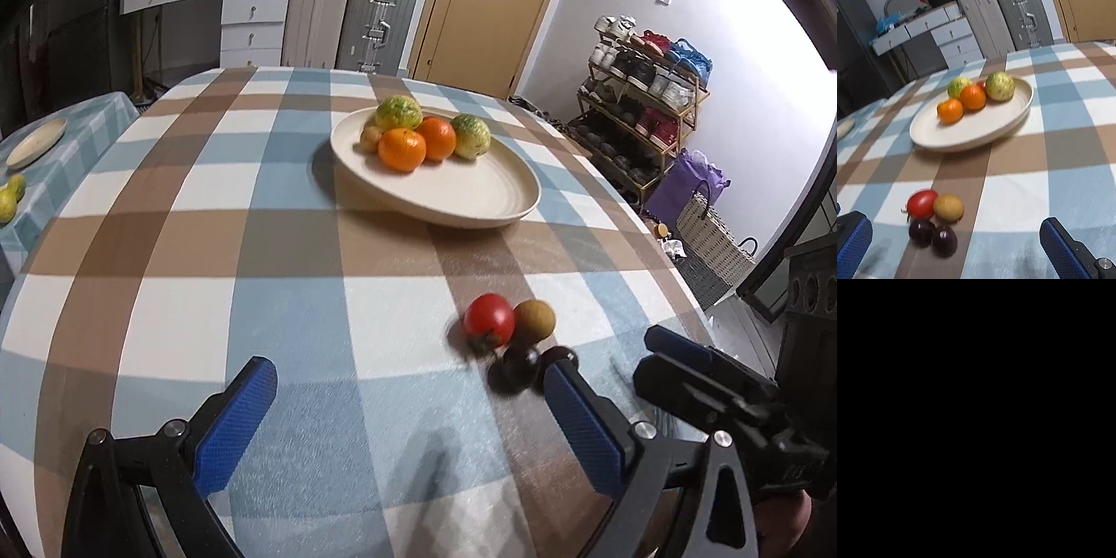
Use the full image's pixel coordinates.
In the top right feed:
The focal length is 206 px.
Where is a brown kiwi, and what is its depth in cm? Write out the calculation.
Pixel: (949, 206)
Endpoints: (933, 208), (964, 208)
Span in pixels = 964 - 933 = 31 px
True span ≈ 2.8 cm
Distance from the camera = focal length * true span / span in pixels = 206 * 2.8 / 31 = 18.6 cm
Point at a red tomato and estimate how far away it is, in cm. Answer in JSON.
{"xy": [921, 203], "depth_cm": 20.0}
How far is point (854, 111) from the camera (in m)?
2.559
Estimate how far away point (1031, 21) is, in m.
1.428
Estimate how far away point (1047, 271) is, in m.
0.125
